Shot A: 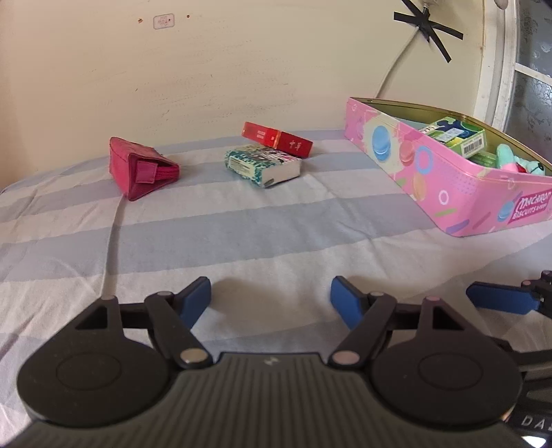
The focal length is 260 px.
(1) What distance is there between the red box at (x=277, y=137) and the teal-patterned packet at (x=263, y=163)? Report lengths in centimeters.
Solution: 5.4 centimeters
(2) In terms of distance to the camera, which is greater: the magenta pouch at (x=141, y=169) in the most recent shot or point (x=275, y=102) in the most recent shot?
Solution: point (x=275, y=102) in the most recent shot
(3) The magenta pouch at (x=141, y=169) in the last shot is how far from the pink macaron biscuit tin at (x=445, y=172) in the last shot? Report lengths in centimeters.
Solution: 30.2 centimeters
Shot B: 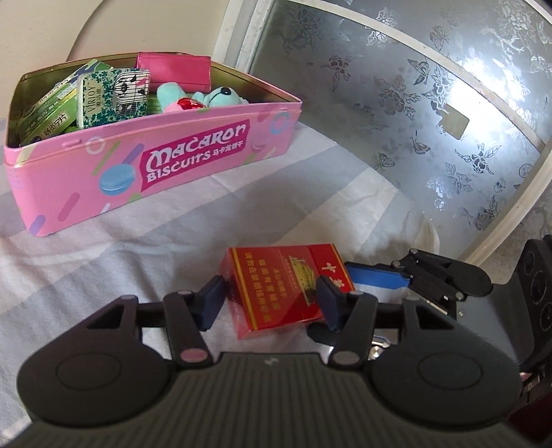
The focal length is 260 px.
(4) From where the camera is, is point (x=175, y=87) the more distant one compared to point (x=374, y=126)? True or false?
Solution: false
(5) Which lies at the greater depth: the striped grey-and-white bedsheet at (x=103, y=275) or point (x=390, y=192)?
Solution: point (x=390, y=192)
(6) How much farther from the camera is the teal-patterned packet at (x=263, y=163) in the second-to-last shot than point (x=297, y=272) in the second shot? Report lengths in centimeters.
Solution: 9.2 centimeters
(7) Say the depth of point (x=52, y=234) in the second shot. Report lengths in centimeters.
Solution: 13.7 centimeters
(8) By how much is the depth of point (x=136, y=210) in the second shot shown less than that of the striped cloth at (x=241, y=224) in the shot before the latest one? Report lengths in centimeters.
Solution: 3.4 centimeters
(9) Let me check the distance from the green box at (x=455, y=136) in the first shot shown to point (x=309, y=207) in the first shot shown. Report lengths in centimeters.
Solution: 20.3 centimeters
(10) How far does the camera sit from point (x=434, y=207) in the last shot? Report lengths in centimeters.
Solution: 47.6 centimeters
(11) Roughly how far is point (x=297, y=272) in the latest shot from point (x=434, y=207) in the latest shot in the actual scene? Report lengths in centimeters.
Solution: 46.7 centimeters
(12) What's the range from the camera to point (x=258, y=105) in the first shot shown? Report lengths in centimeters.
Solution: 40.8 centimeters
